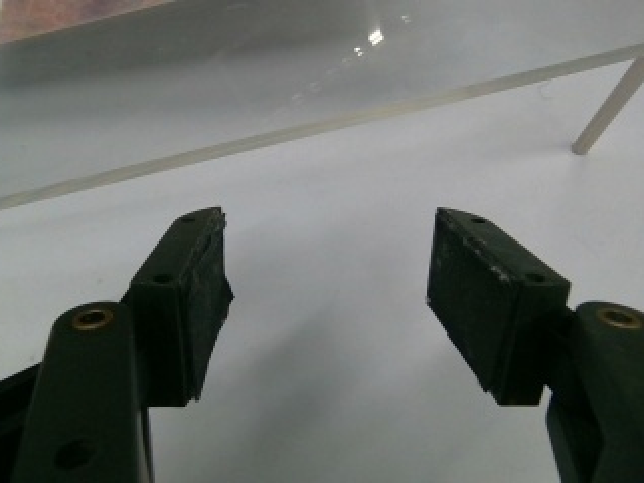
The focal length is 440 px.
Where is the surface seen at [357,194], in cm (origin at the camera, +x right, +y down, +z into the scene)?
(1.3, -1.7, 16.0)

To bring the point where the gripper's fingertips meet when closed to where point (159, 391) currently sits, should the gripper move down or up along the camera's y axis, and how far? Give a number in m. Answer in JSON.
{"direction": "down", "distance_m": 0.018}

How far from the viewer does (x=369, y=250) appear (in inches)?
5.83

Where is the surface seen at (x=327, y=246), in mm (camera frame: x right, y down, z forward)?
(2, 2, 148)

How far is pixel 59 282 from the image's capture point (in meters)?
0.13

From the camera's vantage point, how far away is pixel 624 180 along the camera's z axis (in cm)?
17.5

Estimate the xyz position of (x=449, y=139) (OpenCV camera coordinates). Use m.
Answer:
(0.051, -0.041, 0.178)

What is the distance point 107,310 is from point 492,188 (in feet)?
0.47

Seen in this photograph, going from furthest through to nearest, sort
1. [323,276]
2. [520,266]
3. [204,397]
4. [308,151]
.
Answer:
[308,151] → [323,276] → [204,397] → [520,266]

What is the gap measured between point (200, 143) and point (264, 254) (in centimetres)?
5.5

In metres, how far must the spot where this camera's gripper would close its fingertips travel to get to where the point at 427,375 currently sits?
0.04

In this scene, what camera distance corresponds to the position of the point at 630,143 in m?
0.19

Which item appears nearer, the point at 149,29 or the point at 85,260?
the point at 85,260

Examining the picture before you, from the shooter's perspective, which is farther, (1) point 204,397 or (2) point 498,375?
(1) point 204,397

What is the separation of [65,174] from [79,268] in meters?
0.04

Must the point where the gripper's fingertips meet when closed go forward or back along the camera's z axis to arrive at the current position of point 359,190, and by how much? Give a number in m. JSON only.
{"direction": "forward", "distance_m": 0.047}

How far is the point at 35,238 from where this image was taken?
0.14 metres

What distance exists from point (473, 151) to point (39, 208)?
0.16 m

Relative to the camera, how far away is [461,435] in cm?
12.1

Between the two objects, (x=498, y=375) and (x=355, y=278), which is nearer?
(x=498, y=375)

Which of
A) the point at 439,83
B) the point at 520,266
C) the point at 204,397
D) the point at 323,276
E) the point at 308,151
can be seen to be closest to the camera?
the point at 520,266

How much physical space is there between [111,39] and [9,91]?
0.05 meters

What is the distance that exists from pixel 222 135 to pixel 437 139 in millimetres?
85

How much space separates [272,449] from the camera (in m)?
0.11

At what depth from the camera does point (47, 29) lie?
191 mm

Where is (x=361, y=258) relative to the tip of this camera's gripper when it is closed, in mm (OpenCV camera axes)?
(9, -2, 33)

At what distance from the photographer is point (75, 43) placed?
0.19 m
